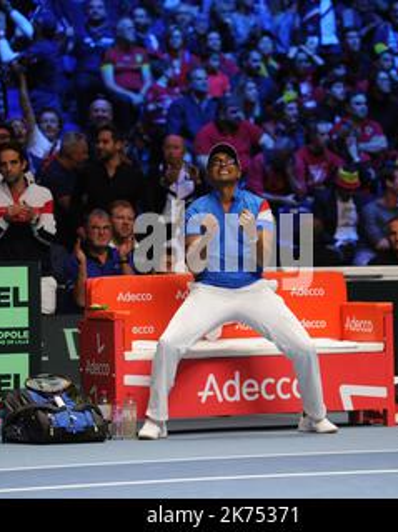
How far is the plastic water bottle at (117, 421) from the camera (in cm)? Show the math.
Opposite edges: (118, 404), (117, 438)
True size ≈ 23.1 cm
Size in the image = √((118 - 117)² + (438 - 404)²) = 34 px
Focal length ≈ 1710 px
Distance = focal length × true size / size in the image = 1710 × 23.1 / 34 = 1161.8 cm
